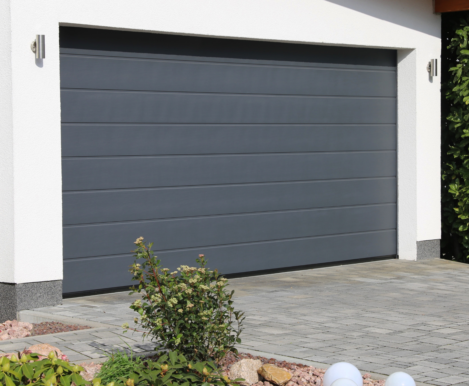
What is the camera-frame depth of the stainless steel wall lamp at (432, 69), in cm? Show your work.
Edge pixels: (431, 58), (432, 76)
True size parallel to the image plane ≈ 25.7 cm
Size in the image = sqrt((432 - 431)^2 + (76 - 58)^2) = 18 px
Focal length ≈ 1250 px
Depth = focal length * true size / size in the image = 1250 * 25.7 / 18 = 1784.7 cm
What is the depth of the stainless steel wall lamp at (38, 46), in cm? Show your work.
Edge pixels: (37, 34), (38, 58)
True size parallel to the image plane ≈ 22.9 cm
Size in the image = sqrt((38 - 37)^2 + (58 - 34)^2) = 24 px
Depth = focal length * true size / size in the image = 1250 * 22.9 / 24 = 1192.7 cm
